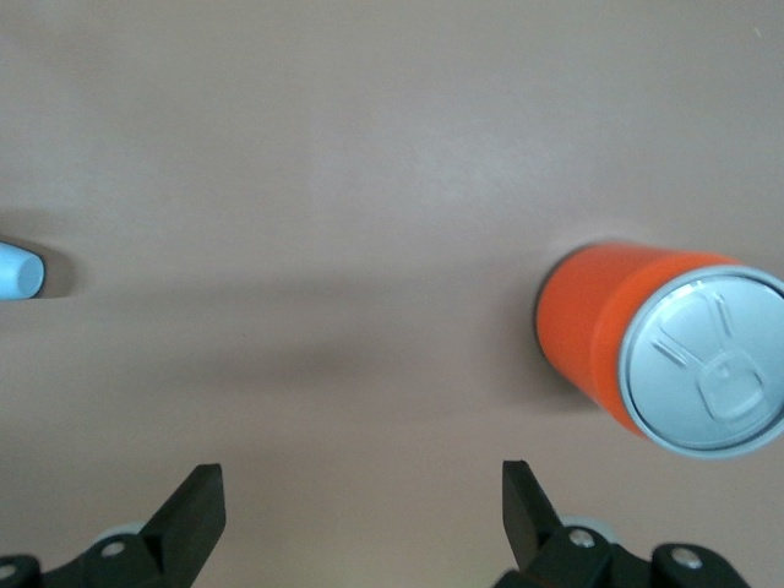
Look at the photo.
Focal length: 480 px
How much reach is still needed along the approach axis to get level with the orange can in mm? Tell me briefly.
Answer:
Still 221 millimetres.
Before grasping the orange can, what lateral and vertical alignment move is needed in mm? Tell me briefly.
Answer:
I'd say 237 millimetres to the right and 1 millimetre up.
